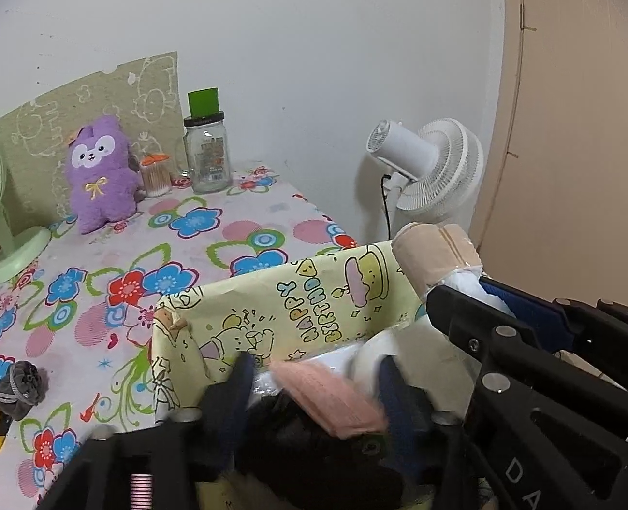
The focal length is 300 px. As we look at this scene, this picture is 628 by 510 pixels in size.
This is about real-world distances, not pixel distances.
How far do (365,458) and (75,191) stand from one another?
1.844ft

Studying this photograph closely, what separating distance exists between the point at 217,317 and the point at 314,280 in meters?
0.06

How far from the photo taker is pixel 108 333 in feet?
0.79

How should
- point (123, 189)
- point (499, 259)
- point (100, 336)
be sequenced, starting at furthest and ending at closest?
1. point (499, 259)
2. point (123, 189)
3. point (100, 336)

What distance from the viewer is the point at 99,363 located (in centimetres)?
21.2

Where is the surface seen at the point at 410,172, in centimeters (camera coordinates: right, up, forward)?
(22.6, 19.9, 66.1)

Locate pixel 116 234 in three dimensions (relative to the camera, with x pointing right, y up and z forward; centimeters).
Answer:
(-31.5, 4.0, 40.2)

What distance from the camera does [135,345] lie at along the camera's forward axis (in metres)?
0.23

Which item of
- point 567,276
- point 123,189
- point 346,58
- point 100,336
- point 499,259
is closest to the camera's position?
point 100,336

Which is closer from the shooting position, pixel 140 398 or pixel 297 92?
pixel 140 398

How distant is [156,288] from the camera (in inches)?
11.79

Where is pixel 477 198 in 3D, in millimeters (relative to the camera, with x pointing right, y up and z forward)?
(668, 244, 1076)

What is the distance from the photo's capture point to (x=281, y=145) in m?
0.67

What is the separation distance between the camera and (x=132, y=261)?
34.2cm

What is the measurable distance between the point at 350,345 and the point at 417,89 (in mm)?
811

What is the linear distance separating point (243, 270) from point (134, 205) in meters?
0.29

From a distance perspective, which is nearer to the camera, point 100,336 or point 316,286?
point 316,286

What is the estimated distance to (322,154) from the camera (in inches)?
28.72

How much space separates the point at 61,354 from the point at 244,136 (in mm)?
552

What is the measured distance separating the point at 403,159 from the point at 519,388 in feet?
2.15

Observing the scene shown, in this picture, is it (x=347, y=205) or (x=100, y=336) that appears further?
(x=347, y=205)

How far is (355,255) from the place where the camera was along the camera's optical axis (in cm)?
18.2

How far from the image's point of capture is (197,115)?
0.43 metres
